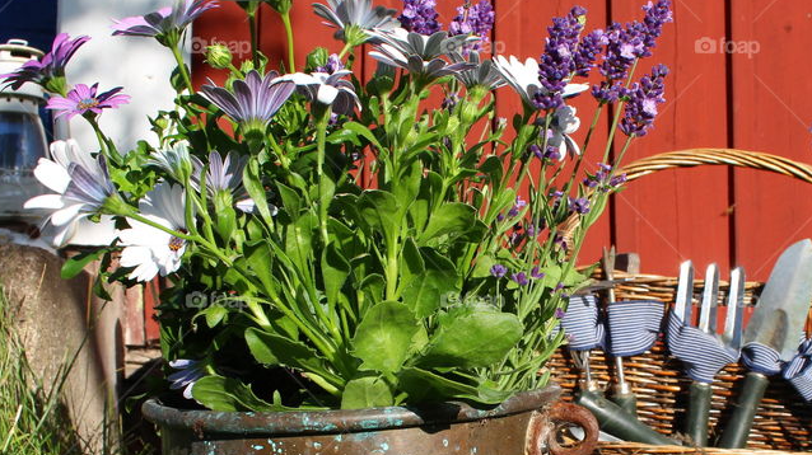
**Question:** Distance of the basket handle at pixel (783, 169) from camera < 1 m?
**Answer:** No.

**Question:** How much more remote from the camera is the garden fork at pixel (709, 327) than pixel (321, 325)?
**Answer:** 0.70 m.

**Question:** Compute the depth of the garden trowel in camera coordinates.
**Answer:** 1.77 m.

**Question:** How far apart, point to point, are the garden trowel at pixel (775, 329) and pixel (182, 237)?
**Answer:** 0.95 m.

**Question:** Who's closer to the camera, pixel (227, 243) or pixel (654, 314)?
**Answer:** Pixel (227, 243).

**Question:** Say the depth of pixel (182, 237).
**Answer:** 1.06 m.

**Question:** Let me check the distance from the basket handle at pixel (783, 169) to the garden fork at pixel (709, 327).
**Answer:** 0.23 m.

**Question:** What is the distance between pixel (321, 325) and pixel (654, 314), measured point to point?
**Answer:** 0.77 m.

